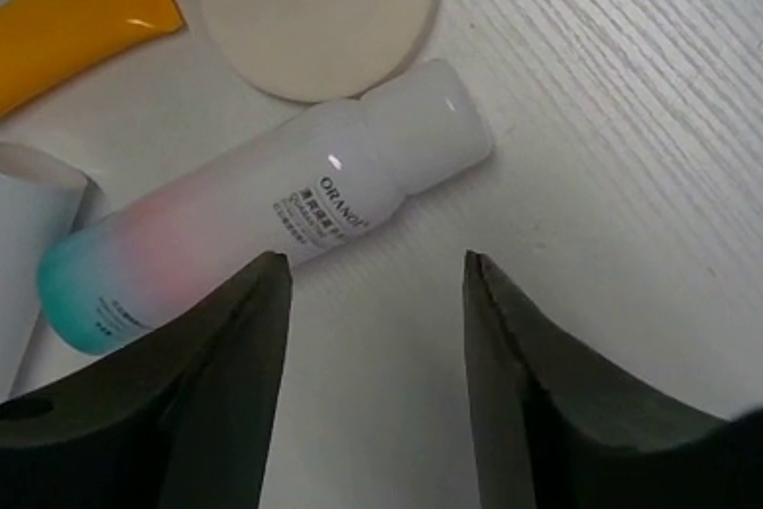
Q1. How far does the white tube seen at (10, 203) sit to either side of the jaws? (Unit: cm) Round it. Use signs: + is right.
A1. -13

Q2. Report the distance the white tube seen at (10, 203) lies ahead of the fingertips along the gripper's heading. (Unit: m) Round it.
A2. 0.08

